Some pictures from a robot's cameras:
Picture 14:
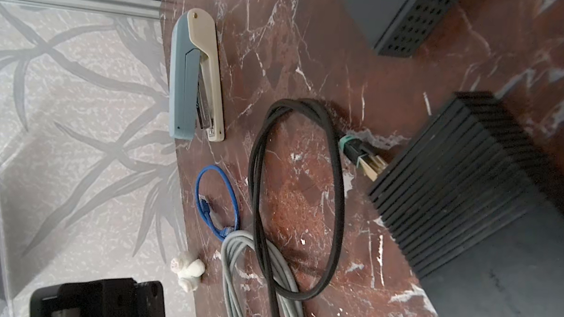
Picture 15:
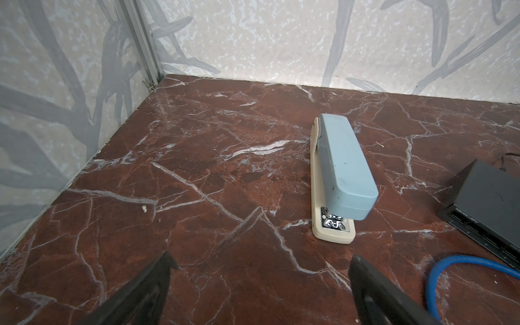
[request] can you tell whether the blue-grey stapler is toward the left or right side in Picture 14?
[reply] Left.
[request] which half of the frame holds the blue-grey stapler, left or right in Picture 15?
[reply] Right.
